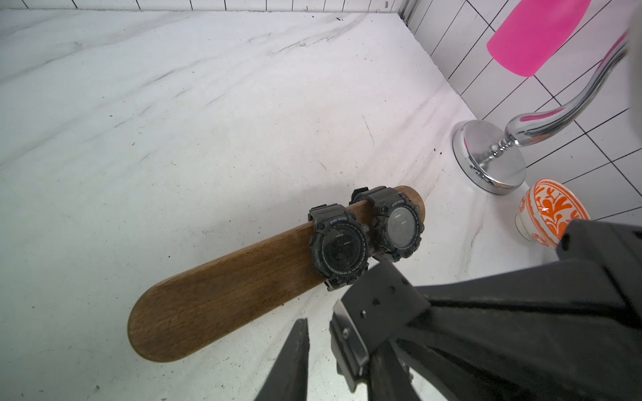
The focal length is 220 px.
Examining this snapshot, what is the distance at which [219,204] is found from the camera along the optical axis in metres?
0.257

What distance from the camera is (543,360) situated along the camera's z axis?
0.063m

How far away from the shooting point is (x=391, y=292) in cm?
8.8

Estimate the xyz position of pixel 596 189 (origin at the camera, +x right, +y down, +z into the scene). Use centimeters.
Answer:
(48.8, -2.1, 41.5)

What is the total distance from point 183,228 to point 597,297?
29.2 centimetres

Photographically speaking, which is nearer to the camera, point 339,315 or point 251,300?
point 339,315

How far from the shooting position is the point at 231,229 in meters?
0.251

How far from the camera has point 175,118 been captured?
0.926 ft

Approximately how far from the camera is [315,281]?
18.1cm

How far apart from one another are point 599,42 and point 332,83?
428mm

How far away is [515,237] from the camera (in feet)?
1.225

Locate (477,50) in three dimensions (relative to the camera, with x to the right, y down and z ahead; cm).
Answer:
(32.4, -31.7, 50.3)

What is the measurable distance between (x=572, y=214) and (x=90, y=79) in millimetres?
677

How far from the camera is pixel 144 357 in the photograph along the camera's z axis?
0.441 feet

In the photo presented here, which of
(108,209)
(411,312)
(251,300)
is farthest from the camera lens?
(108,209)

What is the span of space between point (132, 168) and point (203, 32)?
0.239 m

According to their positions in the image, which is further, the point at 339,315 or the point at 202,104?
the point at 202,104
